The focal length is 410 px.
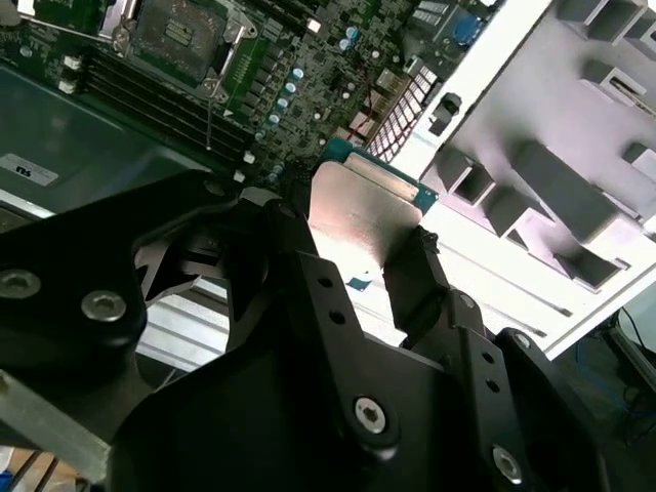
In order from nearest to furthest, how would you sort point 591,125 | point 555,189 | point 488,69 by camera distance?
point 488,69 < point 555,189 < point 591,125

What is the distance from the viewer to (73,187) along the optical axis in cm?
25.8

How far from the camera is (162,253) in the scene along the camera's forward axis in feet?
0.301

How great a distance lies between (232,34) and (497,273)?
35.0 cm

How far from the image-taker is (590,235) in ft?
0.819

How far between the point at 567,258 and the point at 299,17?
0.351 meters

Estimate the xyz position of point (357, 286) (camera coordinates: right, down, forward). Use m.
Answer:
(0.012, 0.017, 0.164)

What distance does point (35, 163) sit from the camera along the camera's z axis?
25.6 centimetres

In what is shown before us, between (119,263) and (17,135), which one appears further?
(17,135)

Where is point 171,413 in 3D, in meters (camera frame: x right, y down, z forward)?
(-0.022, 0.024, 0.057)

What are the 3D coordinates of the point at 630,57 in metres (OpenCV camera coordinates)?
(0.242, -0.148, 0.319)

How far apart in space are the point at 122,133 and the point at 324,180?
26.6 centimetres

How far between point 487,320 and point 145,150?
410mm

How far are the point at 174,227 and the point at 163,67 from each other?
0.922 feet

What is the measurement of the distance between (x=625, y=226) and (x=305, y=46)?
0.817ft

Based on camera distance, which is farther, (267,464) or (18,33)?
(18,33)

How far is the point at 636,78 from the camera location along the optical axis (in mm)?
327

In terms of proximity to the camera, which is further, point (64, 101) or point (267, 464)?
point (64, 101)

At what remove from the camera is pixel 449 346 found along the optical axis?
99 mm

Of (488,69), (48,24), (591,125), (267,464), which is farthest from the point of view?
(591,125)

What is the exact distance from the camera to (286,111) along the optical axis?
33.4cm

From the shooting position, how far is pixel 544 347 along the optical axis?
50.5 cm

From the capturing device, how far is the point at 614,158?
1.194 feet
